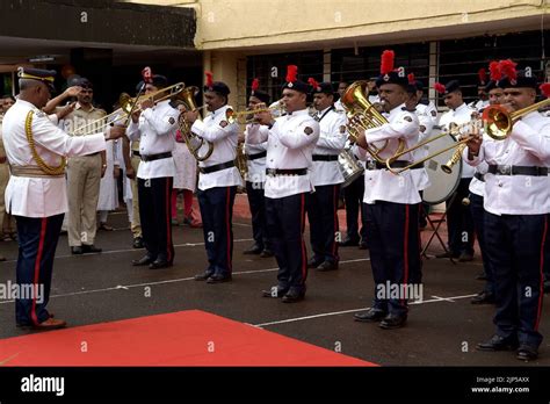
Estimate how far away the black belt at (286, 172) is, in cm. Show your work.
Edges: (265, 172), (307, 172)
Physical size ≈ 38.6 cm
Size in pixels = 307 - 265 = 42 px
Focal length ≈ 900 px
Distance = focal length · physical size / size in pixels = 900 · 38.6 / 42 = 827.1 cm
